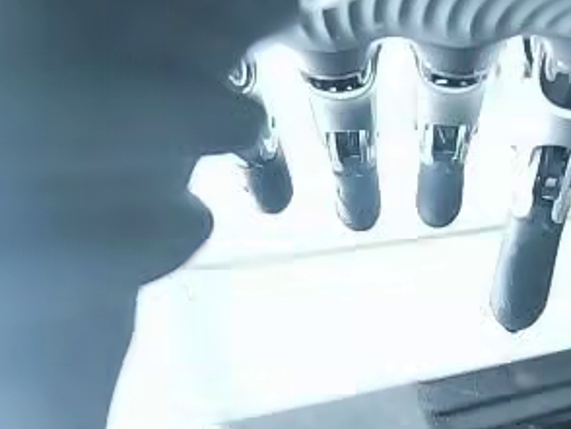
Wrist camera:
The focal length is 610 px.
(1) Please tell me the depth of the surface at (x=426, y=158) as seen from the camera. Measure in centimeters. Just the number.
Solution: 15.9
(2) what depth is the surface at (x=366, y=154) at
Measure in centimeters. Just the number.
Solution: 15.5
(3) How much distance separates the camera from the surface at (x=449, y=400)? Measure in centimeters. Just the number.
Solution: 32.8
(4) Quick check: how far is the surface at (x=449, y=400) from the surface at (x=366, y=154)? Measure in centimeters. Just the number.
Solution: 22.2
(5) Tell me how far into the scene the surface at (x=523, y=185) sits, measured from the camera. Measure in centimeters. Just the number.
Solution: 13.1
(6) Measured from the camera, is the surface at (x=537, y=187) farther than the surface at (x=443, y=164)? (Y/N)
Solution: N
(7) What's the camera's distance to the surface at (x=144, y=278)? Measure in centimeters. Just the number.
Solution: 6.5
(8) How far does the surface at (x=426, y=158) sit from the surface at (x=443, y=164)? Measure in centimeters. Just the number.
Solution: 0.5
